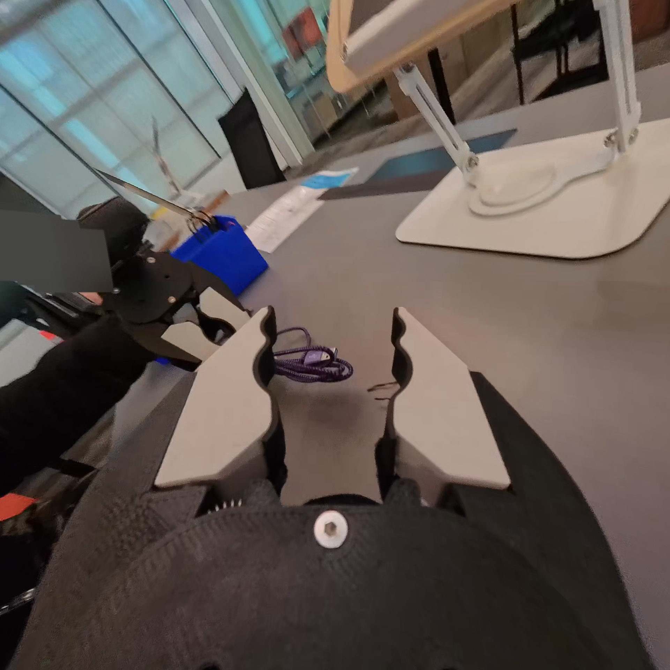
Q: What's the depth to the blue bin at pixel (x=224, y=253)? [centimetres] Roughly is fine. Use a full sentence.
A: The blue bin at pixel (x=224, y=253) appears at a camera distance of 48 cm.
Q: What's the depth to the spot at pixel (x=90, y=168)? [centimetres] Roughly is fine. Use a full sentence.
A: The spot at pixel (x=90, y=168) appears at a camera distance of 381 cm.
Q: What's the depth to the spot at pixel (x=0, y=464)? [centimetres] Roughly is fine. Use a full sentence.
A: The spot at pixel (x=0, y=464) appears at a camera distance of 32 cm.
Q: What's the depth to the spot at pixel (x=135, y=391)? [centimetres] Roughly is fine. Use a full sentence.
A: The spot at pixel (x=135, y=391) appears at a camera distance of 50 cm.
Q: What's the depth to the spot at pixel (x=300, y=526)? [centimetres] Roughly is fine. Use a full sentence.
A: The spot at pixel (x=300, y=526) appears at a camera distance of 5 cm.
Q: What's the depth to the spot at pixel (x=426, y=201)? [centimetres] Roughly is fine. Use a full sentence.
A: The spot at pixel (x=426, y=201) appears at a camera distance of 37 cm.
